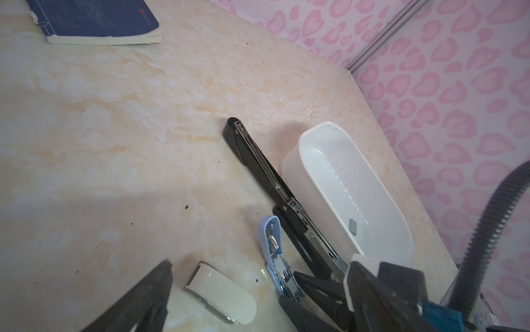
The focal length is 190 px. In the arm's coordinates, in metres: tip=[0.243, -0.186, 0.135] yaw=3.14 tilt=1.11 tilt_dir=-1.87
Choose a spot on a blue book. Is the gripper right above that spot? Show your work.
Blue book: pixel (87, 22)
Spot straight below the gripper: (199, 282)
Offset right in the picture ≈ -0.181 m
Offset up in the picture ≈ 0.264 m
Picture right, in the arm's axes = (cos(yaw), sin(yaw)) = (cos(3.14), sin(3.14)) = (-1.000, 0.002)
Picture up, in the arm's axes = (-sin(yaw), cos(yaw)) = (-0.002, -1.000)
Move = offset right × picture right + offset up × picture up = -0.181 × (-1.000, 0.002) + 0.264 × (-0.002, -1.000) = (0.180, -0.264) m
New position = tip + move = (0.243, -0.186) + (0.180, -0.264) = (0.423, -0.450) m
Length of the move = √(0.180² + (-0.264)²) = 0.320 m
Lined up (within 0.02 m)? 0.320 ≥ 0.02, so no
